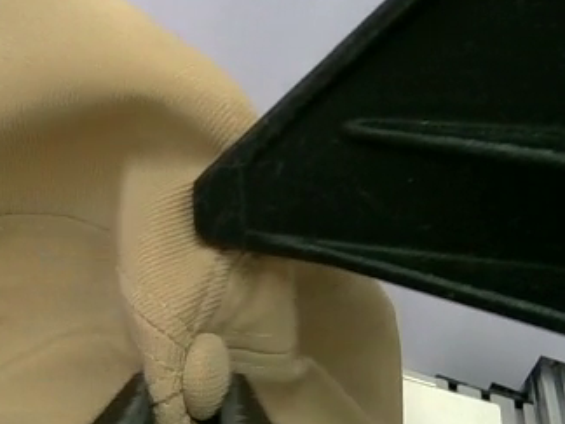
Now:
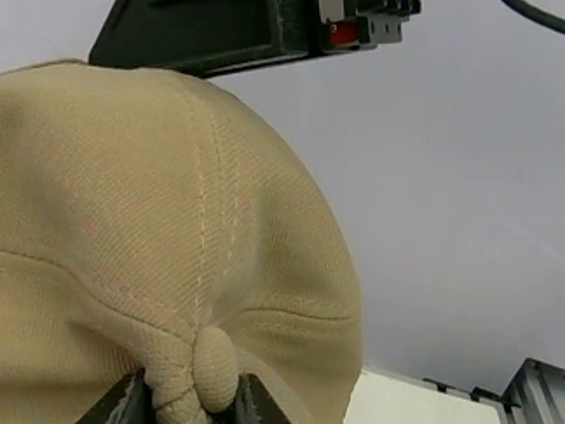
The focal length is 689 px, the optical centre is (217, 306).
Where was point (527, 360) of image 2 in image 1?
[542, 358]
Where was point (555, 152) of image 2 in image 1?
hidden
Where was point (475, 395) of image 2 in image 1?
[488, 391]
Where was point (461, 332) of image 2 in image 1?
[473, 331]
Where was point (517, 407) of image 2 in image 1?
[529, 403]
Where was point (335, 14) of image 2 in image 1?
moved
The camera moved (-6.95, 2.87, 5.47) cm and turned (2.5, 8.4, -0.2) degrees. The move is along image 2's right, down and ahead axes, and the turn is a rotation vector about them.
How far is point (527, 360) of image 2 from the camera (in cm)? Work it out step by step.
Same point in image 1: (542, 358)
Lens distortion: small
Corrected for the turn = (542, 358) rotated by (-2.5, -8.4, 0.2) degrees = (427, 386)
Disparity in x = 427 - 527 = -100 px
Pixels from centre = 427 - 217 = 210 px
Depth = (focal length * move right - pixels from centre * move ahead) / disparity = (689 * (-6.95) - 210 * 5.47) / (-100) = (-4788.55 - 1148.7) / (-100) = -5937.25 / (-100) = 59.4 cm
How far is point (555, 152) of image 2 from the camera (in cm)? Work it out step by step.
Same point in image 1: hidden, so can't triangulate
Depth by eye ≈ 48.2 cm
